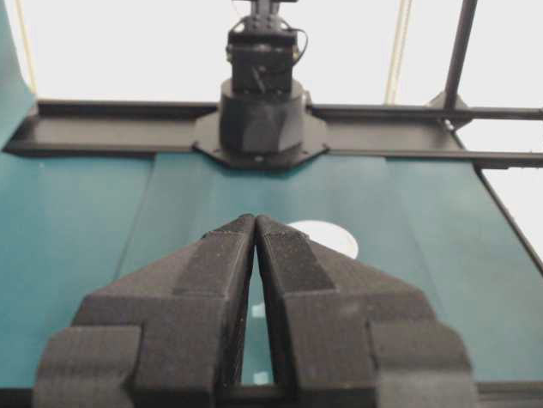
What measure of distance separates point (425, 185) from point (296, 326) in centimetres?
68.2

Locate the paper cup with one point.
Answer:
(327, 234)

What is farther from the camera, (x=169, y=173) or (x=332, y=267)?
(x=169, y=173)

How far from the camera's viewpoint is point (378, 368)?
7.5 cm

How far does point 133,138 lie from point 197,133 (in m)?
0.100

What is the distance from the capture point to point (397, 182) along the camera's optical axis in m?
0.742

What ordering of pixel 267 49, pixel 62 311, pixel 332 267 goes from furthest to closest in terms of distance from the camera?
pixel 267 49 > pixel 62 311 > pixel 332 267

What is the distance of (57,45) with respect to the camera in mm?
983

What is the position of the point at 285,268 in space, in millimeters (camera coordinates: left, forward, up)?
(-3, 112, -13)

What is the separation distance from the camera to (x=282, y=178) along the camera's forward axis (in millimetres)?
733

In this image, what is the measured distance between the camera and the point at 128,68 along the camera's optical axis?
39.77 inches

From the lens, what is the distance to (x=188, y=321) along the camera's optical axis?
0.088m

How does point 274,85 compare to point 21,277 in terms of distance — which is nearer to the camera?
point 21,277

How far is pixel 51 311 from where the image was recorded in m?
0.510

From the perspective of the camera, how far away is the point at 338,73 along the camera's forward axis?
103.6 centimetres

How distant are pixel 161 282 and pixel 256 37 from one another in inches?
24.85

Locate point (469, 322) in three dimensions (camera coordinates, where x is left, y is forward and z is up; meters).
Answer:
(-0.184, 0.510, -0.110)

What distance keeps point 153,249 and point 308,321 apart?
0.517 meters
